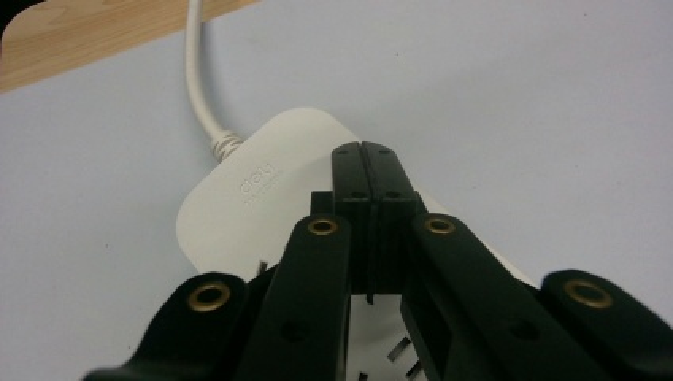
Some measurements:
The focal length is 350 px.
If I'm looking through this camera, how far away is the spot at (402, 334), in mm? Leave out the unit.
89
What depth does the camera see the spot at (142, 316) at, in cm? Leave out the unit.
13.9
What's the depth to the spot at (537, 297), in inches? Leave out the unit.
2.5
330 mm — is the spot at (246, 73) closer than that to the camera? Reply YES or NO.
YES
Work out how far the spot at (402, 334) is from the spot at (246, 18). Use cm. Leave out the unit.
18.3
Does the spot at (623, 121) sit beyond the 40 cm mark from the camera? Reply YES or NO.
NO
